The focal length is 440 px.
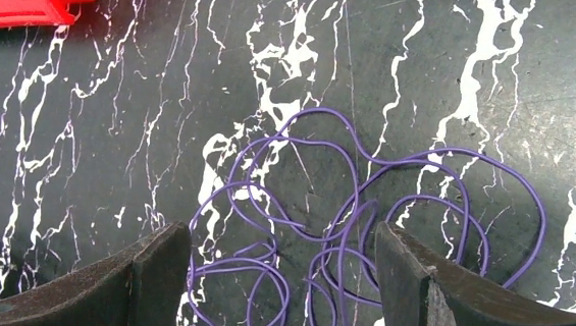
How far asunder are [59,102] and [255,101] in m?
0.190

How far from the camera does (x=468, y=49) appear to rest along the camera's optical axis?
208mm

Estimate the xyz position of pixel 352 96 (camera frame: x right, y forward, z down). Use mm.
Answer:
(34, 236, -35)

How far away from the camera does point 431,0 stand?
8.56 inches

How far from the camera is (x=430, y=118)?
215 millimetres

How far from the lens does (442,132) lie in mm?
211

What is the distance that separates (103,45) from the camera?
1.109ft

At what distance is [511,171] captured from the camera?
0.190m

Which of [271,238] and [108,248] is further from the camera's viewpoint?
[108,248]

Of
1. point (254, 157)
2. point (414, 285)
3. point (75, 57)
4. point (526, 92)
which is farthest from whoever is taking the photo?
point (75, 57)

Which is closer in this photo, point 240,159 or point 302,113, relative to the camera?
point 302,113

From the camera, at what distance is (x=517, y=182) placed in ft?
0.636

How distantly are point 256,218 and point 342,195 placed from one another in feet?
0.187

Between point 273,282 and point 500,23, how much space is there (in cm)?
17.8

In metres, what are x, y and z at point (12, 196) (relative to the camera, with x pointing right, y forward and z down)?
(-0.240, 0.390, 0.029)

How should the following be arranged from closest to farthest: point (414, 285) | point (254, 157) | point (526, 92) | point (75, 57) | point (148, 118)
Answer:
point (414, 285)
point (526, 92)
point (254, 157)
point (148, 118)
point (75, 57)

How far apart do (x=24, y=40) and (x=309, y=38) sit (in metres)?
0.278

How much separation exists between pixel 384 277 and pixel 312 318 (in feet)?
0.386

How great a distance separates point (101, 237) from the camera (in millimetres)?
330

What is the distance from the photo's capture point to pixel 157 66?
0.309 meters

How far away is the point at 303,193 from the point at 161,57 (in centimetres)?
14.3

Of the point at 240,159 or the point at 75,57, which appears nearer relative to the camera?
the point at 240,159

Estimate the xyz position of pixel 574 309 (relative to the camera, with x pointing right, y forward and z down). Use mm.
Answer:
(122, 180, 62)
